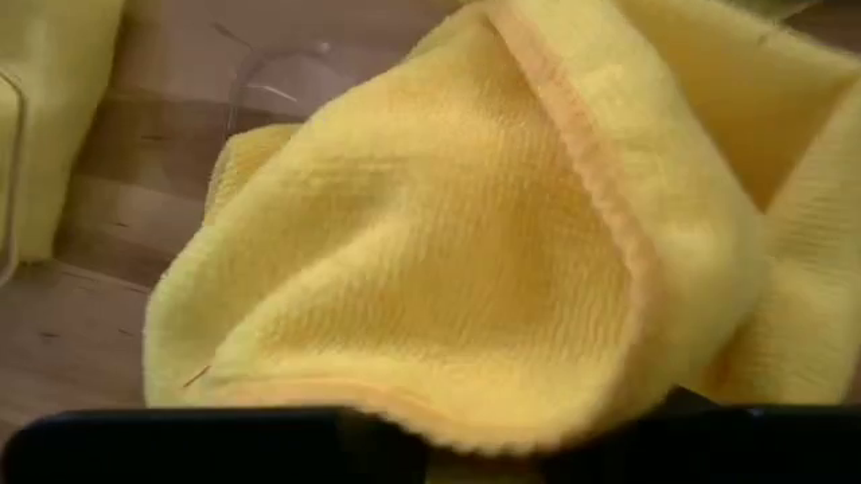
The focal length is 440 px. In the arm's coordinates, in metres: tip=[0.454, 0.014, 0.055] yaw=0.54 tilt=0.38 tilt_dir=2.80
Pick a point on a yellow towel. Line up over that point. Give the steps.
Yellow towel: at (542, 235)
Where the gripper would land: (480, 316)
Gap right in the image ≈ 0.015 m
Gap up in the image ≈ 0.023 m
Image right, in the arm's axes = (cos(yaw), sin(yaw)) = (cos(0.54), sin(0.54)) = (0.858, 0.514)
Image up, in the arm's axes = (-sin(yaw), cos(yaw)) = (-0.514, 0.858)
Move = gap right · image right + gap up · image up = 0.015 · (0.858, 0.514) + 0.023 · (-0.514, 0.858) = (0.001, 0.027) m
New position = tip + move = (0.454, 0.014) + (0.001, 0.027) = (0.455, 0.041) m
Length of the move = √(0.001² + 0.027²) = 0.027 m
Already lined up (within 0.02 m)? 0.027 ≥ 0.02, so no
